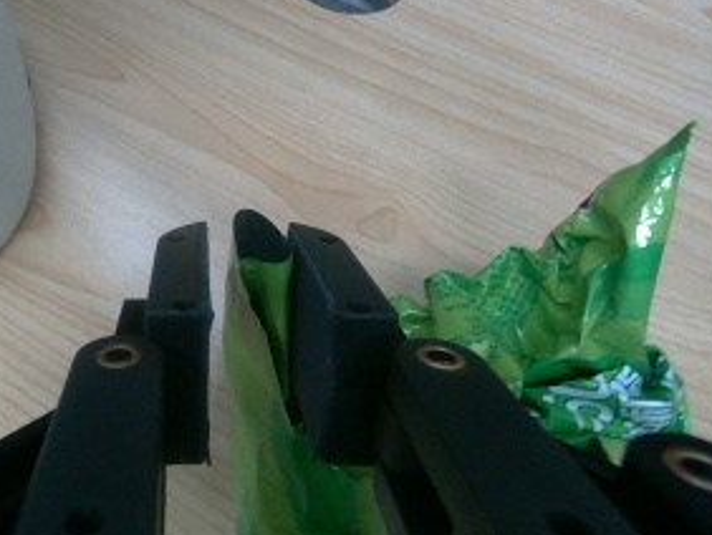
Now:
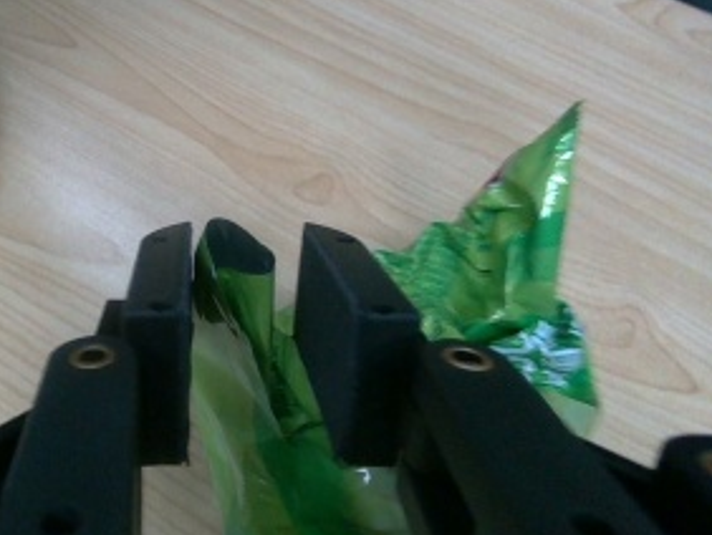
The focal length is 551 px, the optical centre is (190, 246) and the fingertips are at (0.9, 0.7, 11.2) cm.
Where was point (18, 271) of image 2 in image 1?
[72, 318]
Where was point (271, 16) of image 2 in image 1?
[323, 39]
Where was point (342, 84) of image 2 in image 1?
[402, 110]
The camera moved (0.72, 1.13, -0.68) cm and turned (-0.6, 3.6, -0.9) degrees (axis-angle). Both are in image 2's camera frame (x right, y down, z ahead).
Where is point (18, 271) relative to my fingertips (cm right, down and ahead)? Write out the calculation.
In image 1: (72, 318)
Lens distortion: small
Without the rotation = (72, 318) rotated by (0.6, -3.6, 0.9) degrees = (34, 311)
Disparity in y = 311 - 271 = 40 px
Pixels from centre = 311 - 246 = 65 px
Depth = (focal length * move down - pixels from centre * move ahead) / disparity = (551 * 1.13 - 65 * (-0.68)) / 40 = (622.63 - (-44.2)) / 40 = 666.83 / 40 = 16.7 cm
Right of the camera = (x - centre x) * depth / focal length = (18 - 190) * 16.7 / 551 = -5.2 cm
Down from the camera = (y - centre y) * depth / focal length = (271 - 246) * 16.7 / 551 = 0.8 cm
From the fingertips = (right, down, depth) - fingertips = (-5.2, 0.8, 16.7) - (0.9, 0.7, 11.2) = (-6.1, 0.1, 5.5) cm
Between the fingers? no
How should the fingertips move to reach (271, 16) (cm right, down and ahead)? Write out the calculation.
In image 1: (323, 39)
Lens distortion: small
Without the rotation = (323, 39) rotated by (0.6, -3.6, 0.9) degrees = (291, 37)
Disparity in y = 37 - 16 = 21 px
Pixels from centre = 37 - 246 = -209 px
Depth = (focal length * move down - pixels from centre * move ahead) / disparity = (551 * 1.13 - (-209) * (-0.68)) / 21 = (622.63 - 142.12) / 21 = 480.51 / 21 = 22.9 cm
Right of the camera = (x - centre x) * depth / focal length = (271 - 190) * 22.9 / 551 = 3.4 cm
Down from the camera = (y - centre y) * depth / focal length = (16 - 246) * 22.9 / 551 = -9.6 cm
From the fingertips = (right, down, depth) - fingertips = (3.4, -9.6, 22.9) - (0.9, 0.7, 11.2) = (2.5, -10.3, 11.7) cm
Between the fingers? no
